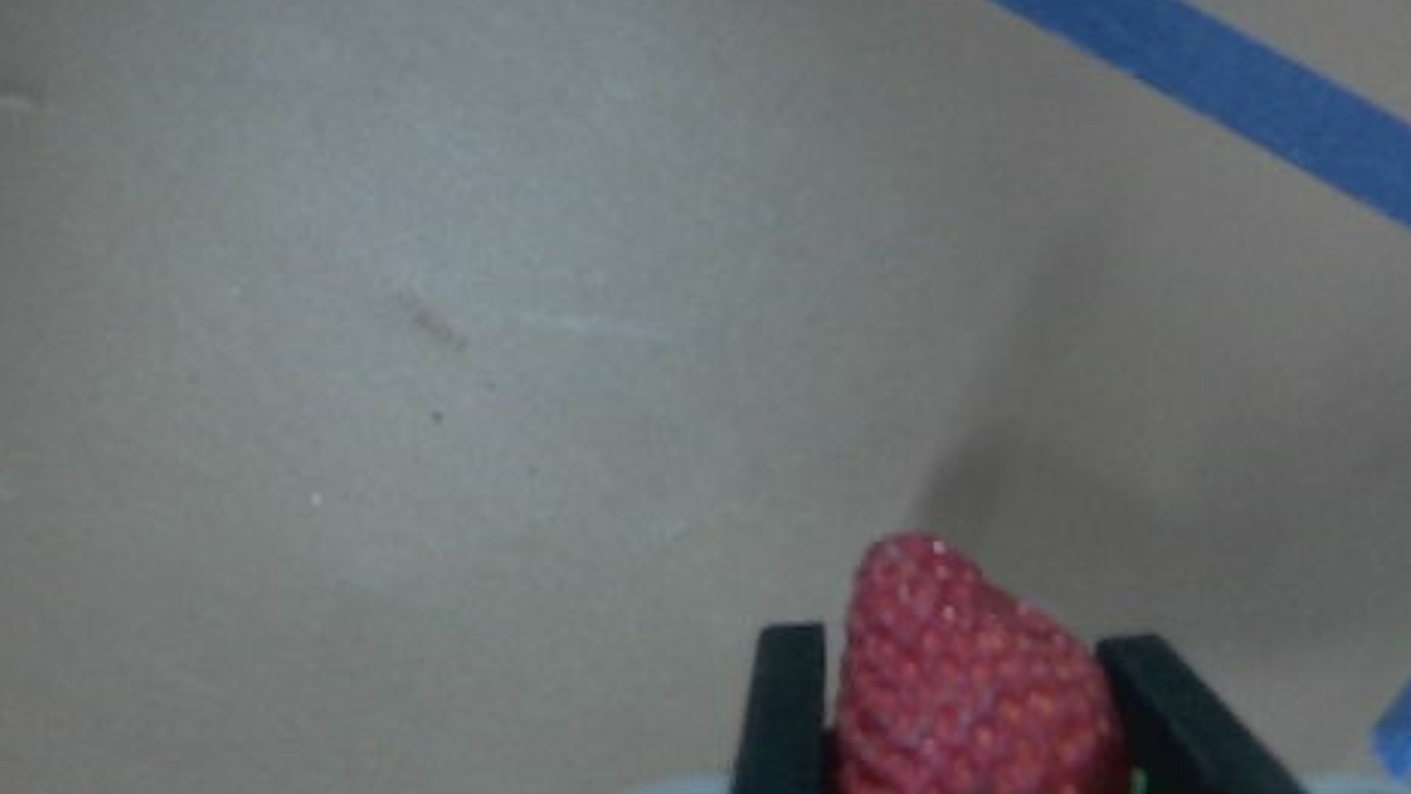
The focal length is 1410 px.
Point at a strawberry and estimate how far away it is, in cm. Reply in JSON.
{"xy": [977, 740], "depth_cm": 12.5}
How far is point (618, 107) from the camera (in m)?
0.165
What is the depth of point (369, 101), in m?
0.170
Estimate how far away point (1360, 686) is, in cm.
16.8
